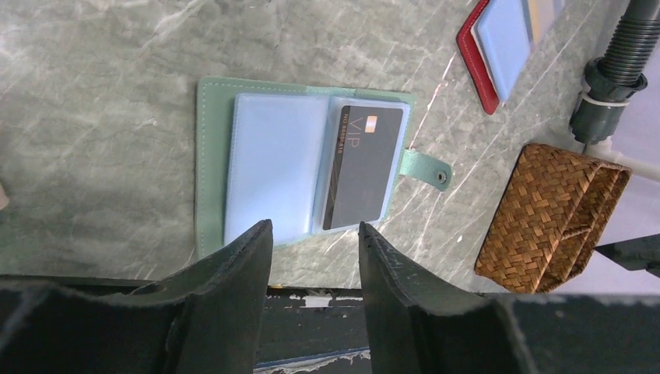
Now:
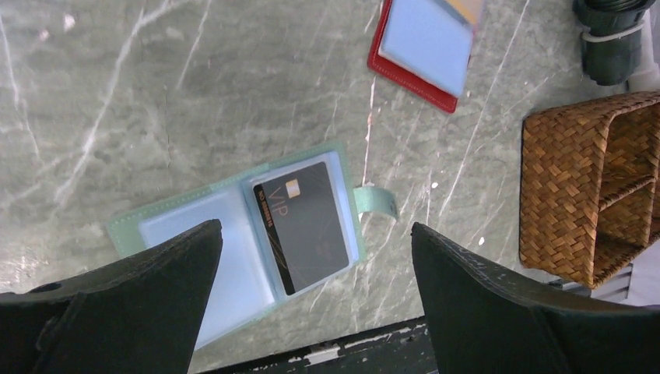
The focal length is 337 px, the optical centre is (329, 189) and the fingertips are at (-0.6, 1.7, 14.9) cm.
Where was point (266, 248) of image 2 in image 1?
[324, 174]
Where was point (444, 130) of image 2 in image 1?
[477, 128]
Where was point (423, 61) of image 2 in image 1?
[496, 56]
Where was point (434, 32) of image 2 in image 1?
[512, 34]
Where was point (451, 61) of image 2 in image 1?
[511, 67]
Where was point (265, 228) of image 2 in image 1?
[334, 154]
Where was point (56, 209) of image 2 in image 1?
[153, 39]
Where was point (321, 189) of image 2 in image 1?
[389, 136]
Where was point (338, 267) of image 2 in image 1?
[370, 218]
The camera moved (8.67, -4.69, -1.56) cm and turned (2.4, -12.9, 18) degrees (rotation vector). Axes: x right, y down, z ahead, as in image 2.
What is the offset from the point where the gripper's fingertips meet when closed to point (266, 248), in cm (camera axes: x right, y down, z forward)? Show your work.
Same point in image 1: (324, 174)
Lens distortion: small
Without the rotation = (324, 174) rotated by (-2.4, 12.9, -18) degrees = (397, 178)
Disparity in x = 397 - 266 = 131 px
Pixels from centre = 397 - 329 = 68 px
Depth = (focal length · move right - pixels from centre · move ahead) / disparity = (337 · 8.67 - 68 · (-1.56)) / 131 = (2921.79 - (-106.08)) / 131 = 3027.87 / 131 = 23.1 cm
Right of the camera = (x - centre x) · depth / focal length = (266 - 329) · 23.1 / 337 = -4.3 cm
Down from the camera = (y - centre y) · depth / focal length = (248 - 189) · 23.1 / 337 = 4.0 cm
From the fingertips = (right, down, depth) - fingertips = (-4.3, 4.0, 23.1) - (-0.6, 1.7, 14.9) = (-3.7, 2.3, 8.2) cm
Between the fingers? no
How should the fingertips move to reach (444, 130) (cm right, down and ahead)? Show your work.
Same point in image 1: (477, 128)
Lens distortion: small
Without the rotation = (477, 128) rotated by (-2.4, 12.9, -18) degrees = (547, 75)
Disparity in x = 547 - 444 = 103 px
Pixels from centre = 547 - 329 = 218 px
Depth = (focal length · move right - pixels from centre · move ahead) / disparity = (337 · 8.67 - 218 · (-1.56)) / 103 = (2921.79 - (-340.08)) / 103 = 3261.87 / 103 = 31.7 cm
Right of the camera = (x - centre x) · depth / focal length = (444 - 329) · 31.7 / 337 = 10.8 cm
Down from the camera = (y - centre y) · depth / focal length = (130 - 189) · 31.7 / 337 = -5.5 cm
From the fingertips = (right, down, depth) - fingertips = (10.8, -5.5, 31.7) - (-0.6, 1.7, 14.9) = (11.4, -7.2, 16.8) cm
Between the fingers? no
